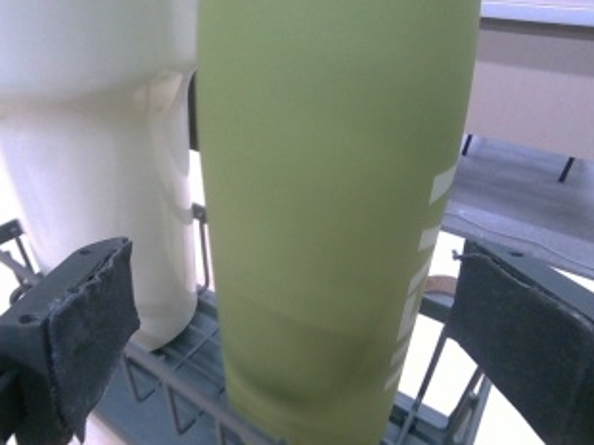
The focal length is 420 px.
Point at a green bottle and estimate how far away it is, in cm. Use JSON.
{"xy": [334, 79], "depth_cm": 8.6}
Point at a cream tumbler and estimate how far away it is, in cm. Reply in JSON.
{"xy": [68, 71], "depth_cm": 13.4}
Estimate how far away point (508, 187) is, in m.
1.789
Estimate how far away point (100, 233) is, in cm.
17.4
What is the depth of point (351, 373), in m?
0.128
